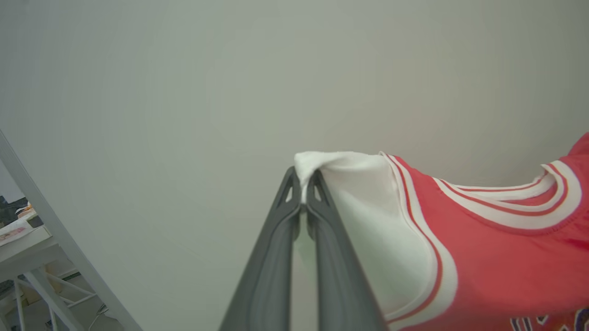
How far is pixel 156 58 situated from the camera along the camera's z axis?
0.322 meters

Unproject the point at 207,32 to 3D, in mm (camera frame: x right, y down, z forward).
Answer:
(-124, -182, 322)

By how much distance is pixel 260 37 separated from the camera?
1.085ft

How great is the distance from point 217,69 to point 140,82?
0.376 feet

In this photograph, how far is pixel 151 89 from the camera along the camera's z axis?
33.0cm

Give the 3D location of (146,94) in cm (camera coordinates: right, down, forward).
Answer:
(-22.0, -9.5, 33.1)

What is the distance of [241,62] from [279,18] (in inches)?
3.38

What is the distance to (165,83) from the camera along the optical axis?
0.331 m

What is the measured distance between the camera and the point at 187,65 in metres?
0.328

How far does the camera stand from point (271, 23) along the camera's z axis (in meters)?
0.329

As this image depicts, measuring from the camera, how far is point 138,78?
0.325 m

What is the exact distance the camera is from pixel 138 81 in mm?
326

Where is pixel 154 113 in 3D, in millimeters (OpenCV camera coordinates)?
(-210, -68, 337)

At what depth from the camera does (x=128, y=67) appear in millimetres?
320
